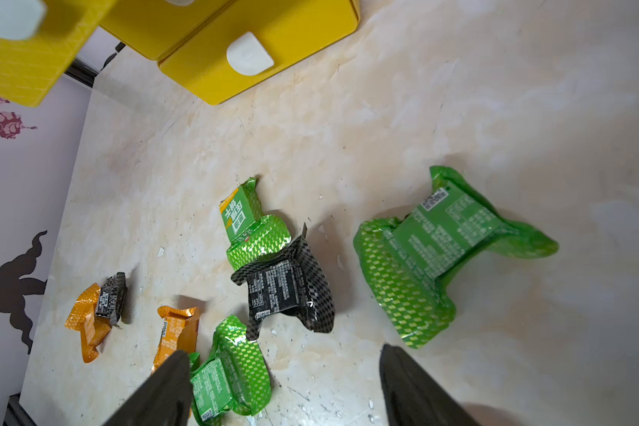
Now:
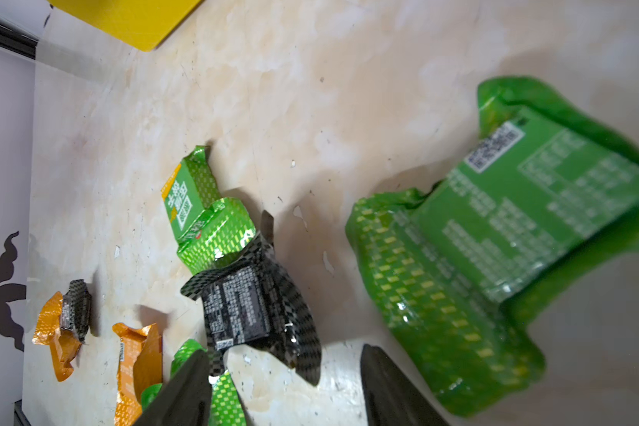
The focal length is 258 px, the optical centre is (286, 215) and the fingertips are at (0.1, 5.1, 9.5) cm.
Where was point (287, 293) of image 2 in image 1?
[312, 279]
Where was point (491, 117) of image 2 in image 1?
[437, 184]
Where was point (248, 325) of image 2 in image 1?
[283, 300]
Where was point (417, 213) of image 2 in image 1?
[396, 231]
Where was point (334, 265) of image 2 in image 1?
[344, 264]
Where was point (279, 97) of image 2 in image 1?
[314, 154]
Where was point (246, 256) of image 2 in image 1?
[285, 254]
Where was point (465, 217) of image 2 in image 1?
[420, 233]
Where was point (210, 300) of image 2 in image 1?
[254, 283]
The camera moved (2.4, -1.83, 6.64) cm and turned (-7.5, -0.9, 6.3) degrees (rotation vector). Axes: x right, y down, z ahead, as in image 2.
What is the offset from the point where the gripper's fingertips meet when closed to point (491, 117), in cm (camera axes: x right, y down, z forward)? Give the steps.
Match in image 1: (437, 184)
Lens distortion: small
With the camera's turn undone = (437, 184) rotated by (7.5, 0.9, -6.3) degrees = (441, 131)
Disparity in x = 441 - 491 = -50 px
Pixels from centre = 441 - 286 = 155 px
Depth = (focal length * move right - pixels from centre * move ahead) / disparity = (258 * 2.4 - 155 * 6.64) / (-50) = (619.2 - 1029.2) / (-50) = -410 / (-50) = 8.2 cm
Right of the camera: about 6.6 cm
Down from the camera: about -2.9 cm
Offset = (right, down, depth) - fingertips = (6.6, -2.9, 8.2) - (0.1, 5.1, 9.5) = (6.5, -8.0, -1.3) cm
Between the fingers? no
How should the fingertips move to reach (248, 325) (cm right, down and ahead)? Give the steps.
Match in image 1: (283, 300)
Lens distortion: small
With the camera's turn undone = (283, 300) rotated by (7.5, 0.9, -6.3) degrees = (294, 264)
Disparity in y = 264 - 325 = -61 px
Pixels from centre = 264 - 215 = 49 px
Depth = (focal length * move down - pixels from centre * move ahead) / disparity = (258 * (-1.83) - 49 * 6.64) / (-61) = (-472.14 - 325.36) / (-61) = -797.5 / (-61) = 13.1 cm
Right of the camera: about -1.9 cm
Down from the camera: about 5.2 cm
Offset = (right, down, depth) - fingertips = (-1.9, 5.2, 13.1) - (0.1, 5.1, 9.5) = (-2.0, 0.1, 3.6) cm
Between the fingers? no
